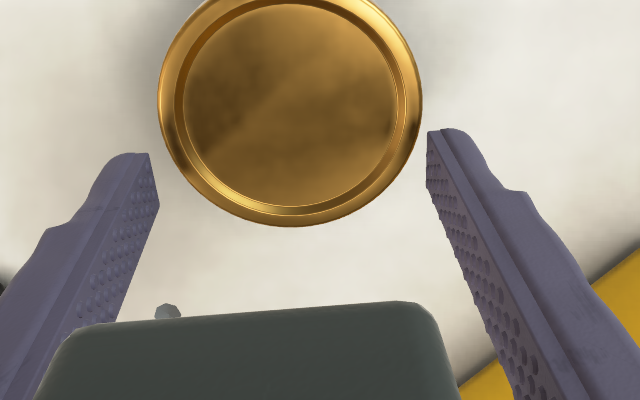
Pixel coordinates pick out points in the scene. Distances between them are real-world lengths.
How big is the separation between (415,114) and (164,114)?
70mm

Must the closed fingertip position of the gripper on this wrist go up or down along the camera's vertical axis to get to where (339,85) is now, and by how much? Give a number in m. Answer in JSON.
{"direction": "up", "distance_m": 0.023}

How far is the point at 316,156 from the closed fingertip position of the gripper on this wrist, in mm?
14

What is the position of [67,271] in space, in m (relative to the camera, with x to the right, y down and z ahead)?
(-0.047, 0.013, 0.114)

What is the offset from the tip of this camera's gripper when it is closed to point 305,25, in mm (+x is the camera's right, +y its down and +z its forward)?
(4, -37, -7)

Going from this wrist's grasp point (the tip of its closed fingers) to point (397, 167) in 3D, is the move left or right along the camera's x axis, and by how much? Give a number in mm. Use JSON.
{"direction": "right", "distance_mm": 31}

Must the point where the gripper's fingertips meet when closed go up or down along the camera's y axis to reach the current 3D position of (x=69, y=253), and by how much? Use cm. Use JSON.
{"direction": "down", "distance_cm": 1.9}

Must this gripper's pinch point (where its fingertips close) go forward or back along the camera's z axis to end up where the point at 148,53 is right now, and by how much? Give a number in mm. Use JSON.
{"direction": "forward", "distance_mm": 38}

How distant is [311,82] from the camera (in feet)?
0.552

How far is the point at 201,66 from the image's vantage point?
6.49 inches

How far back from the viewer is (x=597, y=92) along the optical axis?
21.9 centimetres

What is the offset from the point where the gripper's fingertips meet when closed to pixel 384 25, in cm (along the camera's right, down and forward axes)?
(2.5, -3.7, -0.8)

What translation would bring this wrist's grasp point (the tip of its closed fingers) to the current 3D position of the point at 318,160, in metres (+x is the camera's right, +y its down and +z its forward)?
(0.008, -0.003, 0.011)

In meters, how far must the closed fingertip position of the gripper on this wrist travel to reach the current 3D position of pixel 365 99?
0.029

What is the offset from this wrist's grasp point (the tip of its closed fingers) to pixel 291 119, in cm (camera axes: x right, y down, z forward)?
(0.0, -1.4, 0.5)

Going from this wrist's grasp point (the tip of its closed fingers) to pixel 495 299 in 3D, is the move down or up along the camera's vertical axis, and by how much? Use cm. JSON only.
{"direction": "down", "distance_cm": 2.7}

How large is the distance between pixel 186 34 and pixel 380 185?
0.228 ft

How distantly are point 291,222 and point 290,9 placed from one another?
0.063 meters

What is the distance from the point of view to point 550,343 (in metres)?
0.091

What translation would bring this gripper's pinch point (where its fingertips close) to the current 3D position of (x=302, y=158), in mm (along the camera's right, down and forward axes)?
(3, -4, 11)
